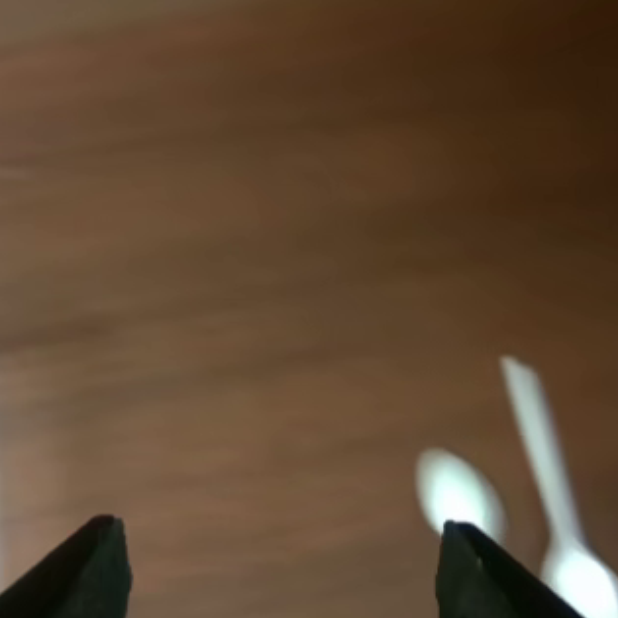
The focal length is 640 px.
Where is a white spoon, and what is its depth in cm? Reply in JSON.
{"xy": [458, 497], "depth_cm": 35.0}
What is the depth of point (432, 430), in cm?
36.6
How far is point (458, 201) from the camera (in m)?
0.419
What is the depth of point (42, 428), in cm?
36.4
